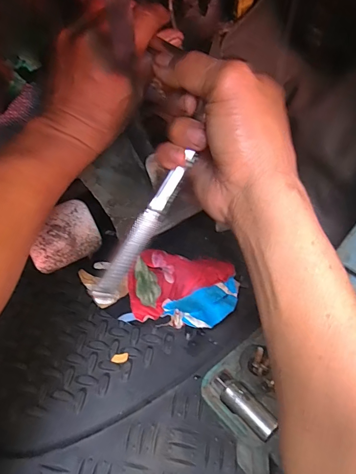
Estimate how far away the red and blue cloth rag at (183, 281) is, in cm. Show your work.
Edges: (127, 283), (237, 296)
True size ≈ 12.2 cm
Size in the image = sqrt((237 - 127)^2 + (296 - 283)^2) = 111 px
Focal length ≈ 350 px
Distance from the camera = focal length * true size / size in the image = 350 * 12.2 / 111 = 38.5 cm
